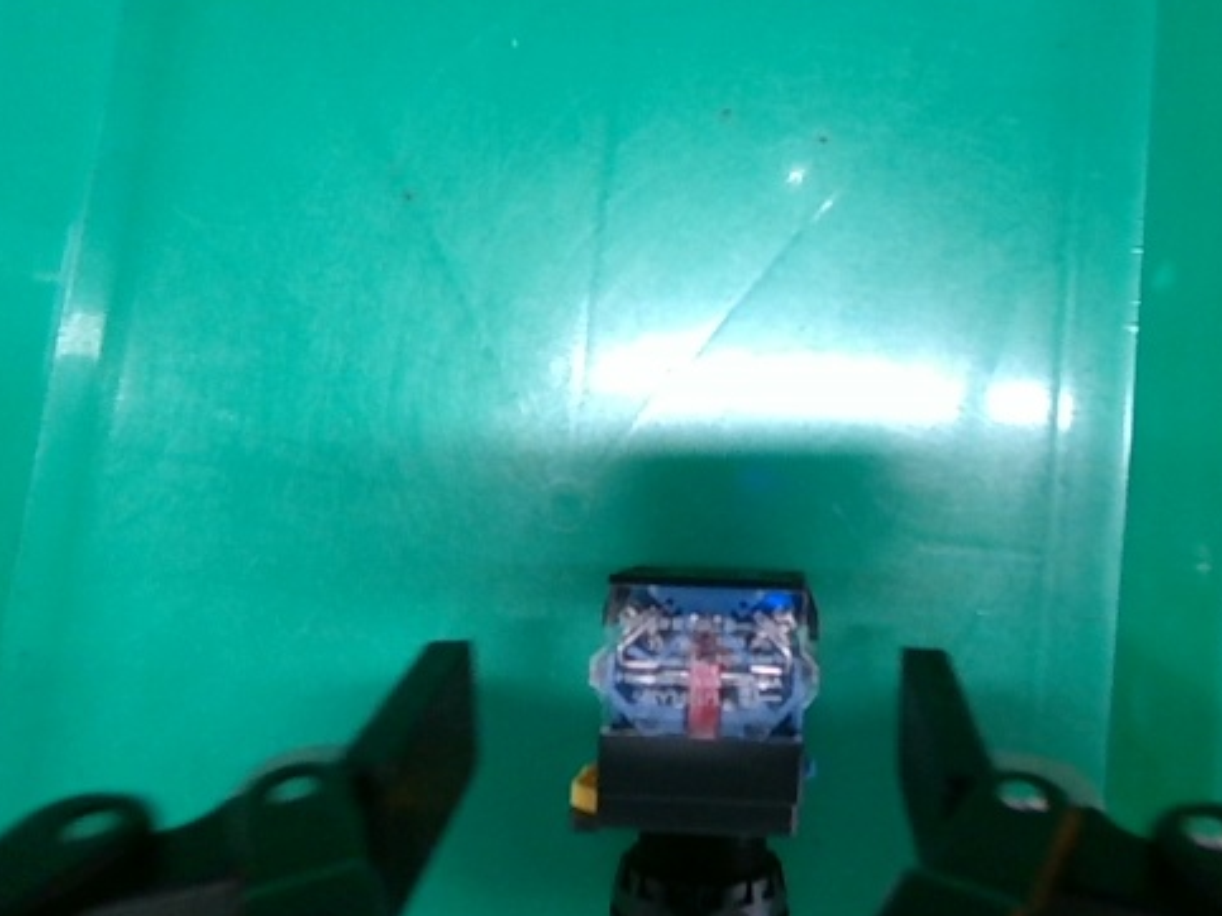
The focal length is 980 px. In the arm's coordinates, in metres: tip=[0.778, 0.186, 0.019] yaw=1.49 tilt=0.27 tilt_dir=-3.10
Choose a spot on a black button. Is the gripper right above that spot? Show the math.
Black button: at (702, 702)
Spot straight below the gripper: (693, 692)
Error right in the image: about 0.003 m
Error up in the image: about 0.000 m
Image right, in the arm's axes = (cos(yaw), sin(yaw)) = (cos(1.49), sin(1.49)) = (0.081, 0.997)
Image up, in the arm's axes = (-sin(yaw), cos(yaw)) = (-0.997, 0.081)
Move = error right * image right + error up * image up = 0.003 * (0.081, 0.997) + 0.000 * (-0.997, 0.081) = (0.000, 0.003) m
Goal = tip + move = (0.778, 0.186) + (0.000, 0.003) = (0.778, 0.189) m
Distance to move = sqrt(0.000^2 + 0.003^2) = 0.003 m
Lined up (within 0.02 m)? 0.003 < 0.02, so yes
